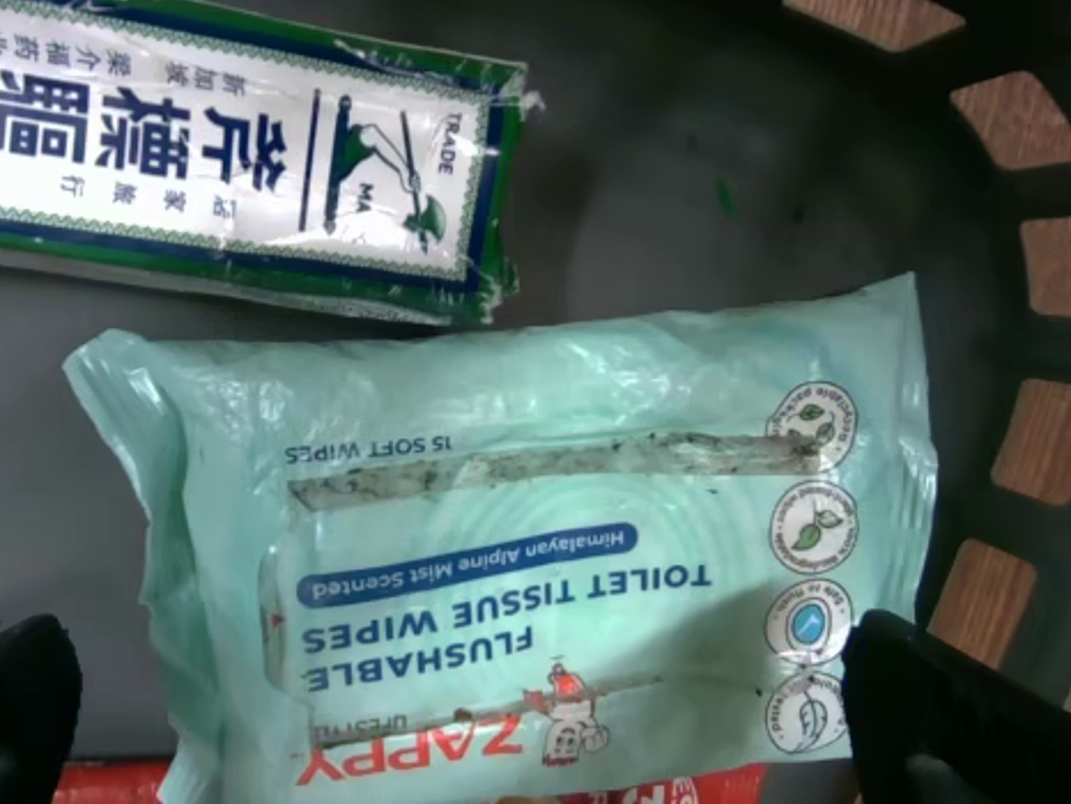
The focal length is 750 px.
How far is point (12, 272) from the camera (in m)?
0.110
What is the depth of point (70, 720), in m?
0.092
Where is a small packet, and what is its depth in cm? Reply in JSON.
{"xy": [532, 543], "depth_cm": 10.5}
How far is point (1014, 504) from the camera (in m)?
0.119
